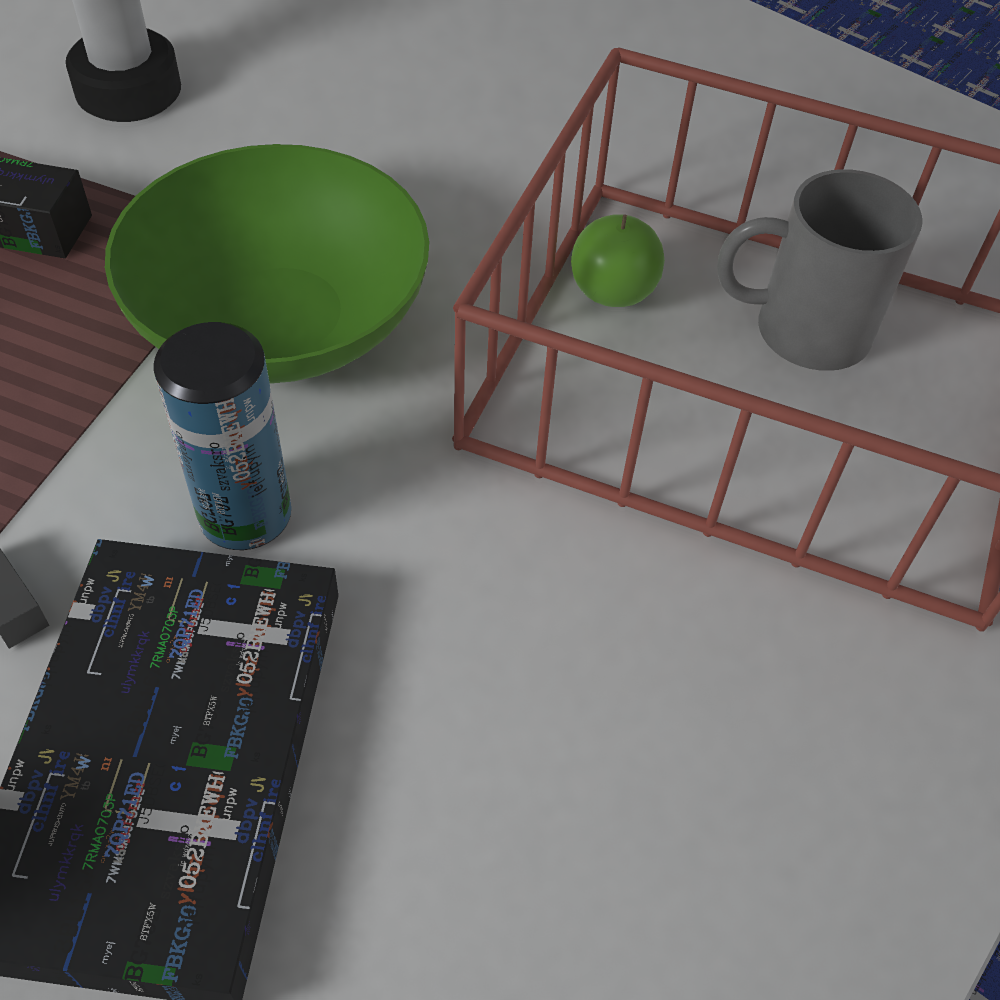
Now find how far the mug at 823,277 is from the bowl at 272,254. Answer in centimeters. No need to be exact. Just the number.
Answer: 36
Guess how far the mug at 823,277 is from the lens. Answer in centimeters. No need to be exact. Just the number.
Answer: 70
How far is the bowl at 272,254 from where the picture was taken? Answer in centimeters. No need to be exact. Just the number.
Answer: 80
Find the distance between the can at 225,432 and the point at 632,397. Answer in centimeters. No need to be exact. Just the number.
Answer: 28
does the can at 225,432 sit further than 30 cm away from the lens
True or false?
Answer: true
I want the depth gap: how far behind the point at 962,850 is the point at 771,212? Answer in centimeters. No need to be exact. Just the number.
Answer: 28
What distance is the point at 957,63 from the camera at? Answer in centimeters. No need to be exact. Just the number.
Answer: 248
